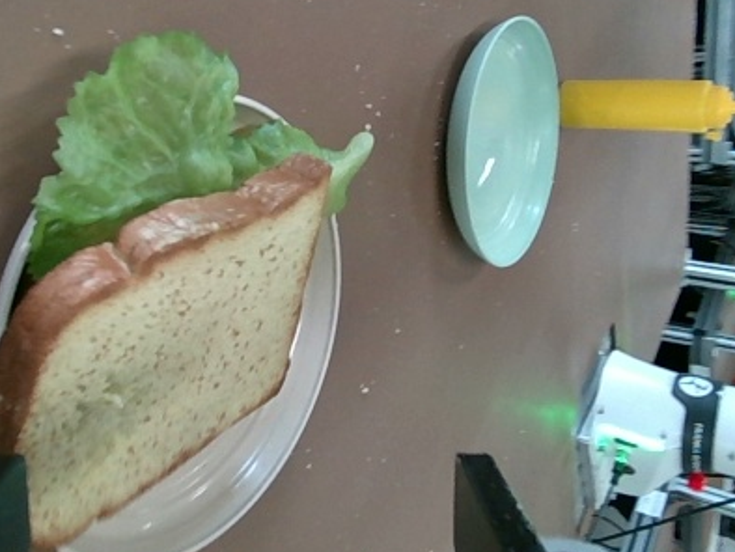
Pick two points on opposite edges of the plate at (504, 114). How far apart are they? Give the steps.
True size ≈ 19.2 cm
Opposite edges: (492, 263), (513, 18)
Apparent size = √((513 − 492)² + (263 − 18)²) = 246 px
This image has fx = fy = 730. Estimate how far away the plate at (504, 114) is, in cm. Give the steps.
Distance from the camera = focal length × true size / apparent size = 730 × 19.2 / 246 = 57.0 cm
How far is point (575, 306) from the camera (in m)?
0.87
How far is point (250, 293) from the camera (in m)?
0.27
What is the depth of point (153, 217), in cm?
22.5
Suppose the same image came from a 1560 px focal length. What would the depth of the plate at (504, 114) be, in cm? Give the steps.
Distance from the camera = focal length × true size / apparent size = 1560 × 19.2 / 246 = 121.8 cm
